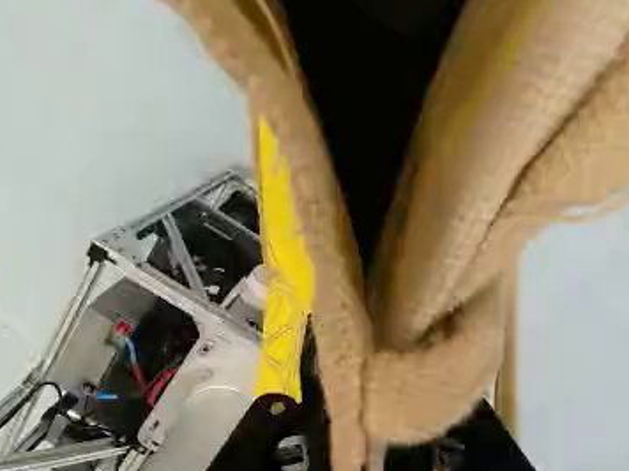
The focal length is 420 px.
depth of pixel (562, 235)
Roughly 99.7 cm from the viewpoint.
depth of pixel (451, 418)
Roughly 11.7 cm from the viewpoint.
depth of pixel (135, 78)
Roughly 105.0 cm from the viewpoint.
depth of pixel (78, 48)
Roughly 104.8 cm from the viewpoint.
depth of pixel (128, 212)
Roughly 118.1 cm from the viewpoint.
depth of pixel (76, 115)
Roughly 110.9 cm from the viewpoint.
